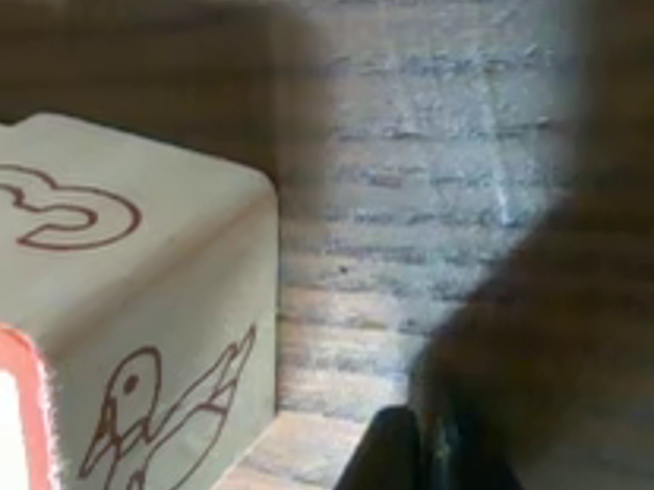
Operator: From the camera, how far is the spot at pixel <364, 96>? Report lengths in cm. Digits only.
Robot: 8.6
Operator: How far does the spot at pixel <409, 469> lie from the point of view of this shot? Report lengths in cm. Digits only.
Robot: 8.1
Operator: The spot at pixel <570, 207> is how far from the camera? Report lengths in cm. Digits only.
Robot: 8.1
